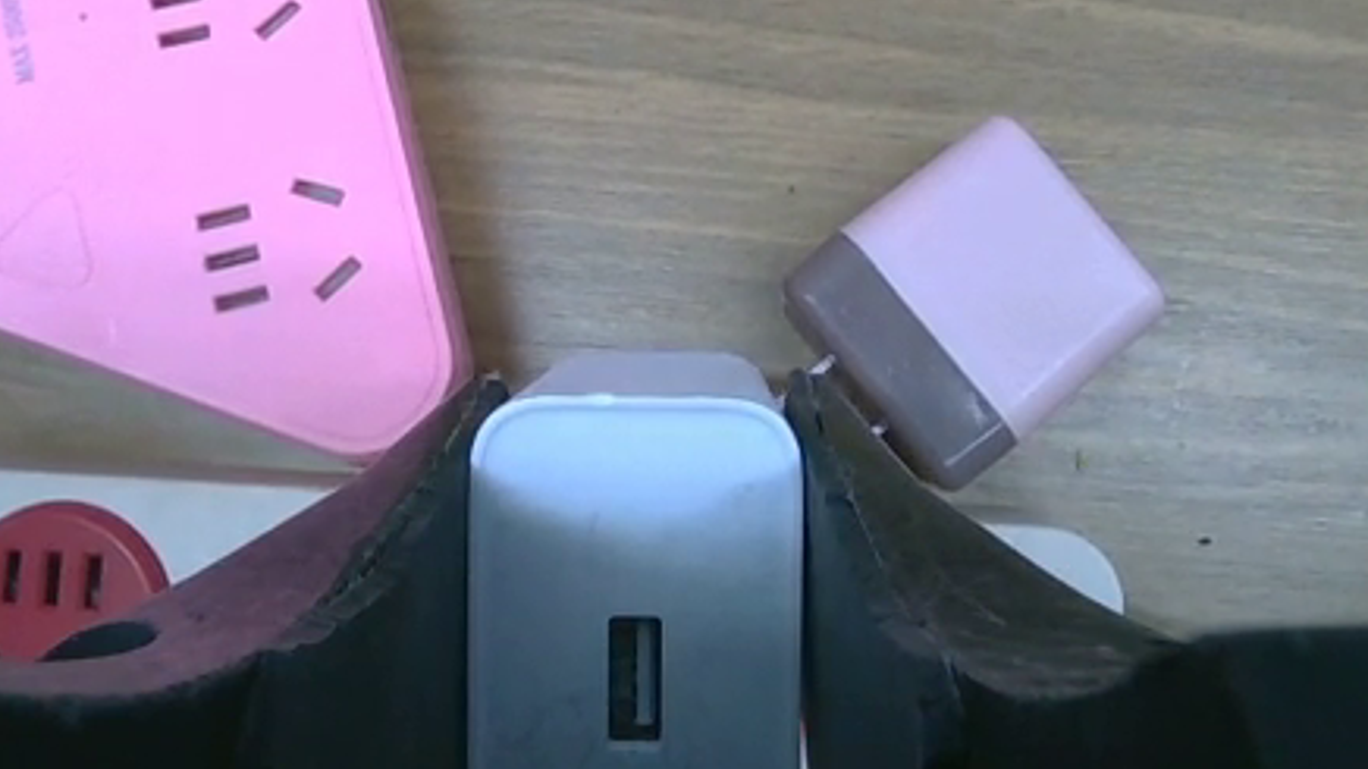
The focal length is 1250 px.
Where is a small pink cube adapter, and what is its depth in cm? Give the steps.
Position in the image: (971, 302)
Endpoints: (885, 199), (1058, 403)
Size in pixels = √((1058 - 885)² + (403 - 199)²) = 267 px
Actual size ≈ 3.9 cm
Distance = focal length × actual size / size in pixels = 1250 × 3.9 / 267 = 18.3 cm
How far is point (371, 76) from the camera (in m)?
0.188
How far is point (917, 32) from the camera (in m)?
0.216
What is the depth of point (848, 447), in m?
0.118
